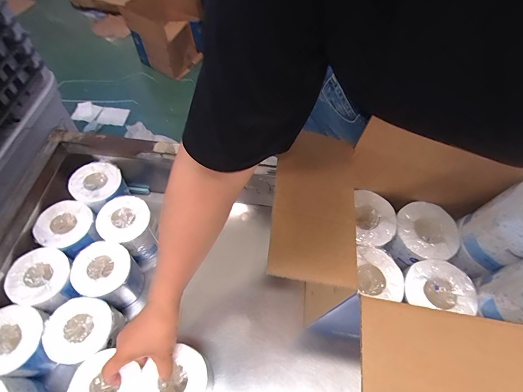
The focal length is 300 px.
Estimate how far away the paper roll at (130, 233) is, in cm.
61.6
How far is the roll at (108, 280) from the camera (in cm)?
56.7
